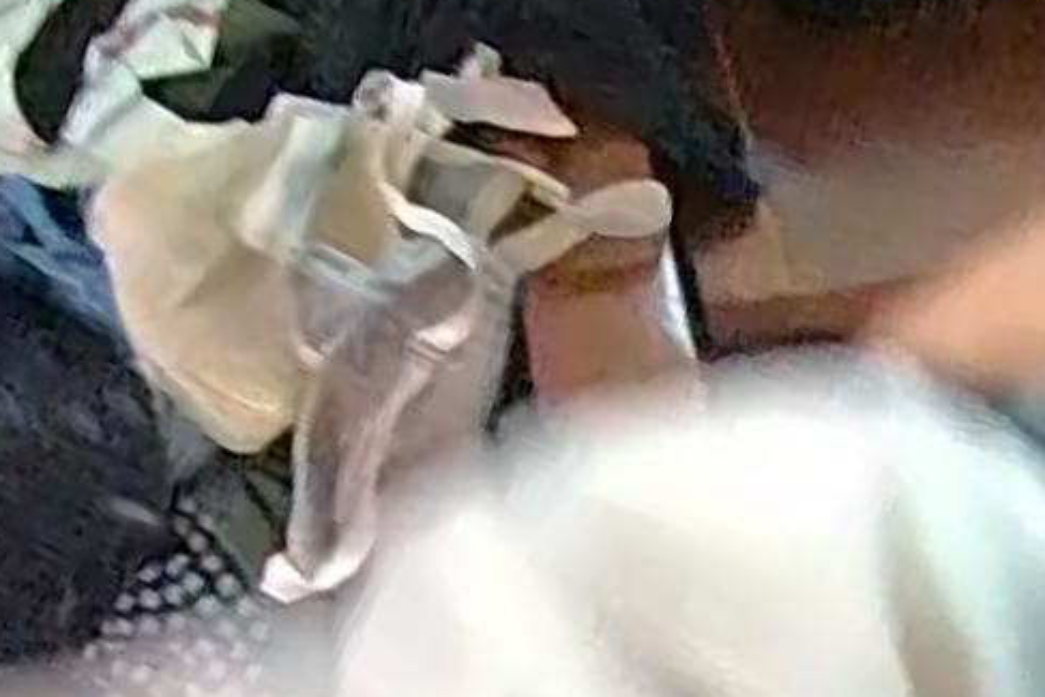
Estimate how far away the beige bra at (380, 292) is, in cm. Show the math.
Edges: (657, 182), (263, 593)
True size ≈ 26.3 cm
Apparent size = √((657 − 263)² + (593 − 182)²) = 569 px
Focal length ≈ 1570 px
Distance = focal length × true size ÷ apparent size = 1570 × 26.3 ÷ 569 = 72.6 cm
